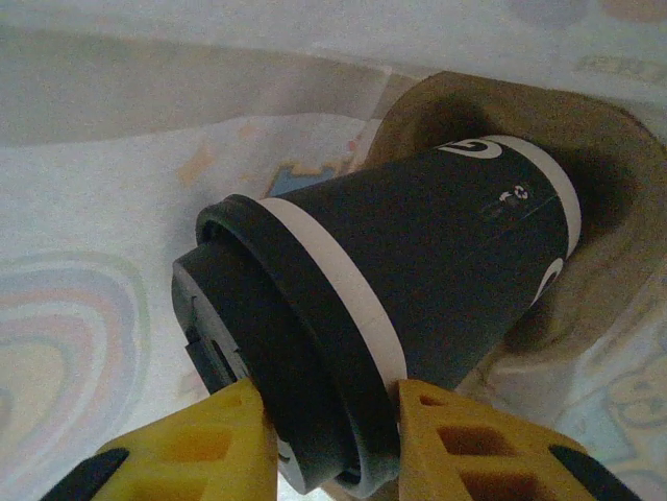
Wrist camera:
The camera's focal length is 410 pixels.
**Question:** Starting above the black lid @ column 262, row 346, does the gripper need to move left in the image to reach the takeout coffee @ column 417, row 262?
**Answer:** no

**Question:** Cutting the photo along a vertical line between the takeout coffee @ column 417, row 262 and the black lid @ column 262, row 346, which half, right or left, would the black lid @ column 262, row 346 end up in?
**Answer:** left

